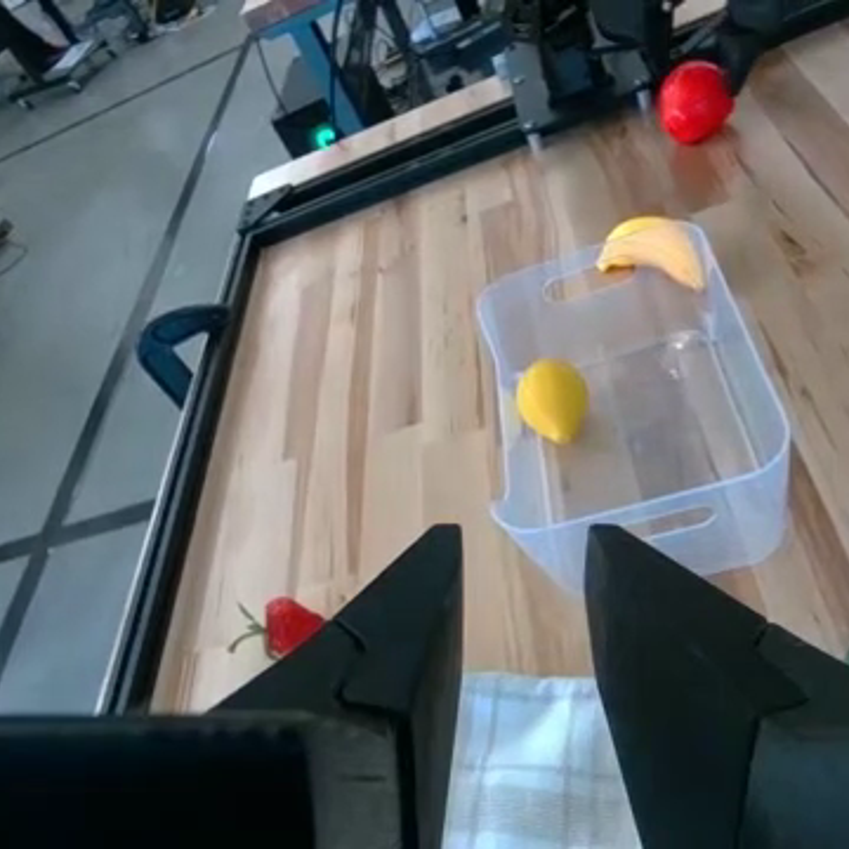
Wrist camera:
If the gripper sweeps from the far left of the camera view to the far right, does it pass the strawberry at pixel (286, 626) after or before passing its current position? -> before
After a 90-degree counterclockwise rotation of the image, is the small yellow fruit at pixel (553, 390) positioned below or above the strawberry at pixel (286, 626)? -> above
